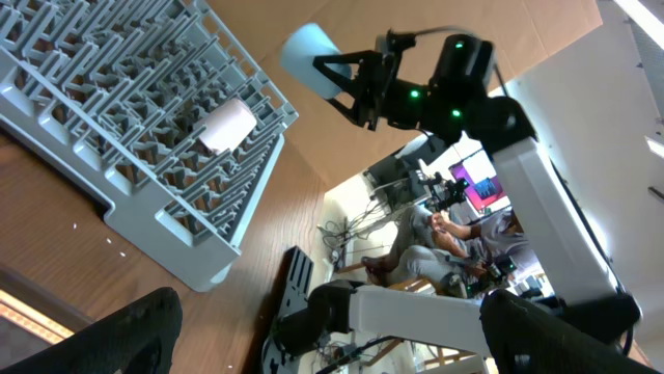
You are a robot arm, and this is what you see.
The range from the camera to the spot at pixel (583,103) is 348.1cm.
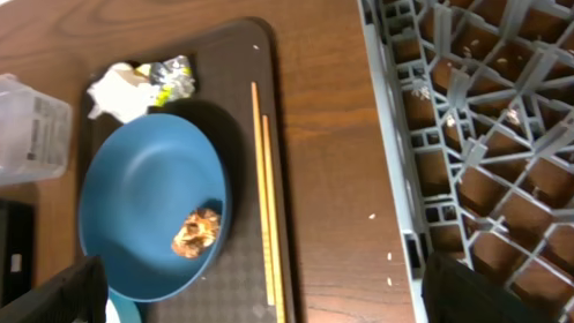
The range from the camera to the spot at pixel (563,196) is 30.7cm.
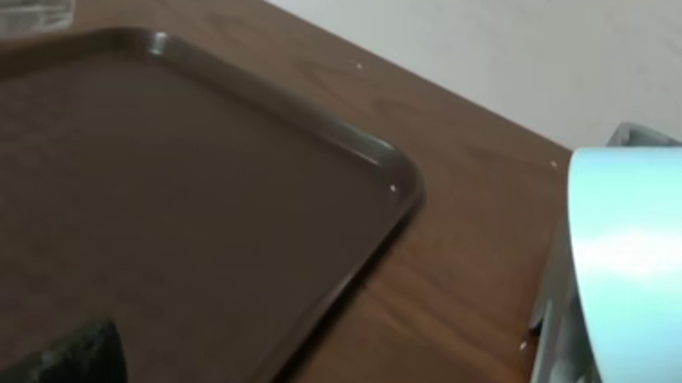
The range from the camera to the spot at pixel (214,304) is 32.0cm.
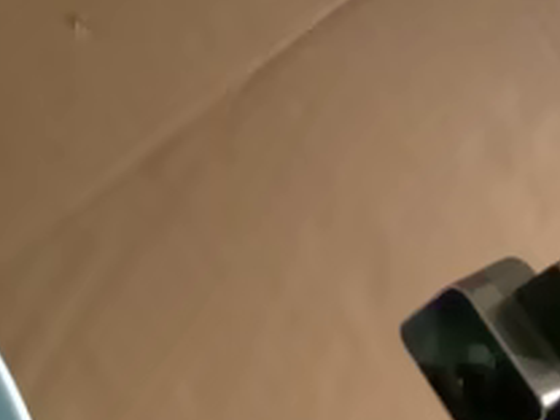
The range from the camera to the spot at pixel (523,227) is 78.0cm.
